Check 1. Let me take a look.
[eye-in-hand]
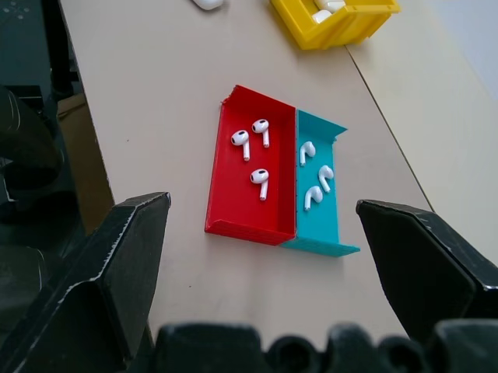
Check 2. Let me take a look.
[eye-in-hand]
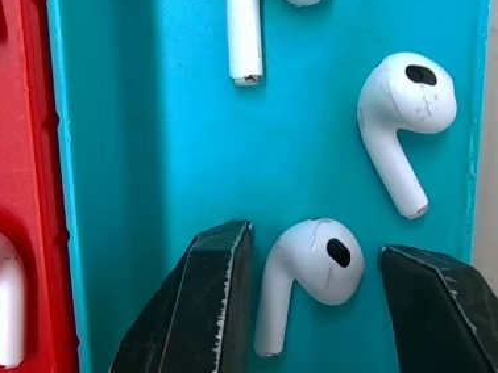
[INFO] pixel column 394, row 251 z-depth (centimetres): 9.7
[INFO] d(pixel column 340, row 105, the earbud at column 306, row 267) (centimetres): 3.3
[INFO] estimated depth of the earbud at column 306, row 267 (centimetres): 9.2
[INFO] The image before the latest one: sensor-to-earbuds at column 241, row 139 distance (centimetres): 30.0
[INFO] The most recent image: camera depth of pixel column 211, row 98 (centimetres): 10.6
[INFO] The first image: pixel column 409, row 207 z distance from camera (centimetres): 8.1
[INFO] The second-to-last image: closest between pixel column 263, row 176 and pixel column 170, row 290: pixel column 170, row 290
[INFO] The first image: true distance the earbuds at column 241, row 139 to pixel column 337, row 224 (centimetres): 13.3
